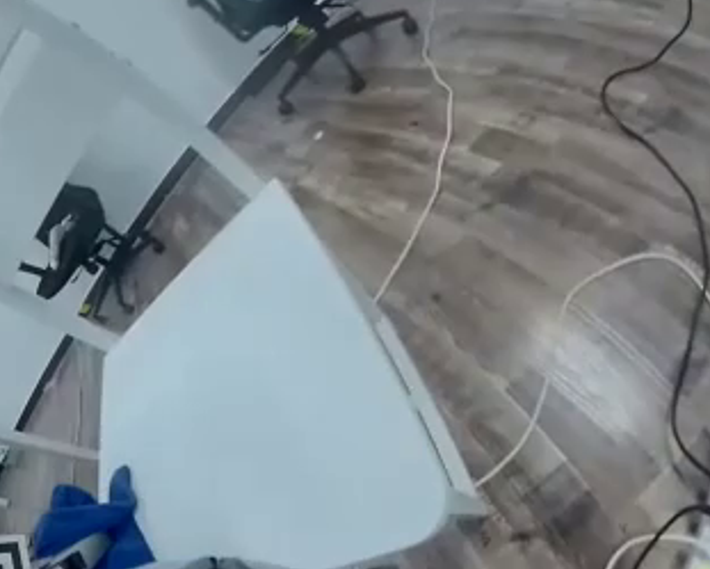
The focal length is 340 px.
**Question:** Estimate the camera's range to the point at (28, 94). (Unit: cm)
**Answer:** 24.3

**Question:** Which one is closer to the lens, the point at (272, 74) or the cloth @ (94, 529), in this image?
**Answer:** cloth @ (94, 529)

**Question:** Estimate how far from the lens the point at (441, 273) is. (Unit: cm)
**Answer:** 77.7

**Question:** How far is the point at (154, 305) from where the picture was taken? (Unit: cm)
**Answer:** 44.0

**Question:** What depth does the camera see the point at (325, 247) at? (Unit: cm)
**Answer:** 32.8

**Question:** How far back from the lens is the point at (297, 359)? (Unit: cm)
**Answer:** 26.4

